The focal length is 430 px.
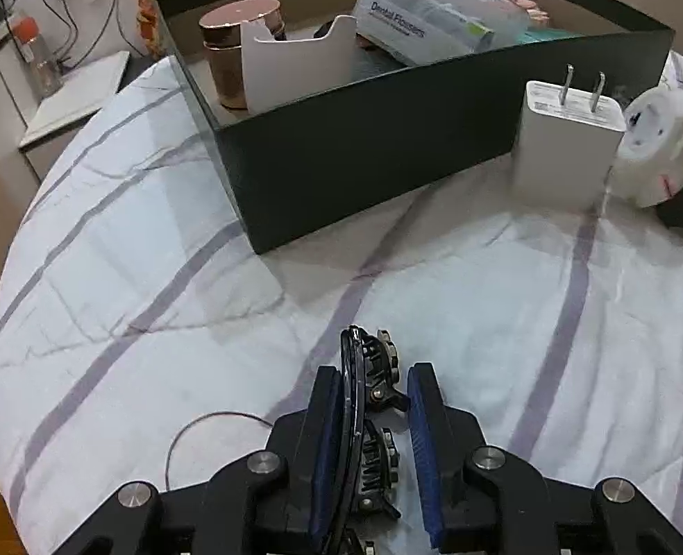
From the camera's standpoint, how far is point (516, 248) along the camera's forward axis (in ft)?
0.483

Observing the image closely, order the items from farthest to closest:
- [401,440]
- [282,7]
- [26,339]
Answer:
[282,7] > [26,339] > [401,440]

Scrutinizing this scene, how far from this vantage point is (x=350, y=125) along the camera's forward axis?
0.126 metres

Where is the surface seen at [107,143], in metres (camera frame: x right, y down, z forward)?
(-0.139, -0.078, 0.217)

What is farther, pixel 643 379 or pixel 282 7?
pixel 282 7

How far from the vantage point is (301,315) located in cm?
13.7

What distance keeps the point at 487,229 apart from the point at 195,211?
11.8 centimetres

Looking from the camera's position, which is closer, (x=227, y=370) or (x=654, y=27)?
(x=227, y=370)

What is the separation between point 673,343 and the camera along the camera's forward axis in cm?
11.5

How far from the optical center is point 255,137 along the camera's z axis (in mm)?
115

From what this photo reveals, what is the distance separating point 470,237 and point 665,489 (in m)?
0.112

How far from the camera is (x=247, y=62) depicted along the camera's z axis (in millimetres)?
171

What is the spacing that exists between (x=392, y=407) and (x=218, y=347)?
0.058 metres

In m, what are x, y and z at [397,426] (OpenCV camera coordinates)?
(0.015, 0.041, 0.112)

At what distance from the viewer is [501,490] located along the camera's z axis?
6.5cm

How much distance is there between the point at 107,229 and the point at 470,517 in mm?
177

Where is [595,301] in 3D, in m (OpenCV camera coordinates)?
(0.088, 0.009, 0.130)

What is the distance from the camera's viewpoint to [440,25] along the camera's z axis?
7.14 inches

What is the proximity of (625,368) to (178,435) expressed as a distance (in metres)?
0.140

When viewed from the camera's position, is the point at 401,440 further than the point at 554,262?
No

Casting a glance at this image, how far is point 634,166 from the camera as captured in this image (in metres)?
0.139

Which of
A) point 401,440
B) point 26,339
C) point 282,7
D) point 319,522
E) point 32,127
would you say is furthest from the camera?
point 32,127
